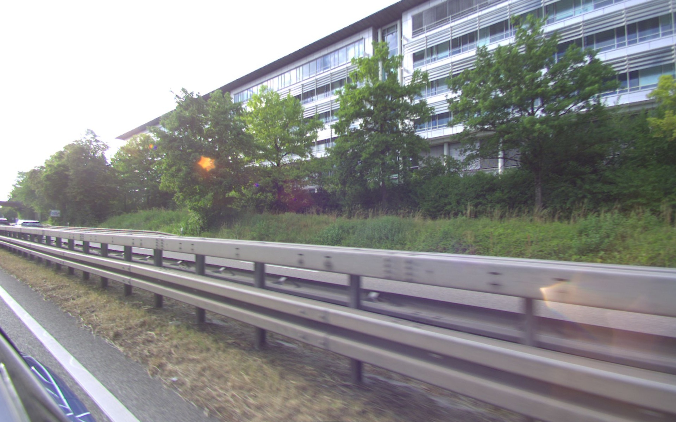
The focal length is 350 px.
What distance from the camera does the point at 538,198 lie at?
19.4 metres

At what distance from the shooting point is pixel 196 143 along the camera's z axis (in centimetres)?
2799

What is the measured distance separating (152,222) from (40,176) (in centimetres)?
3925

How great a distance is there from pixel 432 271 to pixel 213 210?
2220 cm

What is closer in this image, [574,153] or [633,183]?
[633,183]

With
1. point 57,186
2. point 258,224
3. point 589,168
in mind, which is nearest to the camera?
point 589,168

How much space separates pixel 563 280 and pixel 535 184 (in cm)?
1167

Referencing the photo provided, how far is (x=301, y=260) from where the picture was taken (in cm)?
1382

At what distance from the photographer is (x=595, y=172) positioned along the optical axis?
20.7 metres

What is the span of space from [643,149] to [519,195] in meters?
6.24

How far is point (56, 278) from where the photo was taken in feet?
26.6

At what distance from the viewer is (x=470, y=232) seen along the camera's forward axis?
14842mm

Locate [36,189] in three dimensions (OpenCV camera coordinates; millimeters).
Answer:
(-48935, -3343, 58041)

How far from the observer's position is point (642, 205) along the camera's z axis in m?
16.6

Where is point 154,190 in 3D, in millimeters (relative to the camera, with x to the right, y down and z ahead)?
(-27064, -2863, 53148)

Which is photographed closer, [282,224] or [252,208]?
[282,224]

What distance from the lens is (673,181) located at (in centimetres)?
1646

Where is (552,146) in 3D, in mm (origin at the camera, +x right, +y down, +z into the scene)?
(10946, -3082, 17516)

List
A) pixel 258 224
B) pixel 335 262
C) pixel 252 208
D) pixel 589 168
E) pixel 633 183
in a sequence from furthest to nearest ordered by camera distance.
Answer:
pixel 252 208, pixel 258 224, pixel 589 168, pixel 633 183, pixel 335 262

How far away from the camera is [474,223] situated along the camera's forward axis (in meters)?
16.4

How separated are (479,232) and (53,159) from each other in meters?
64.0

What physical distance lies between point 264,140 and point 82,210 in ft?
124
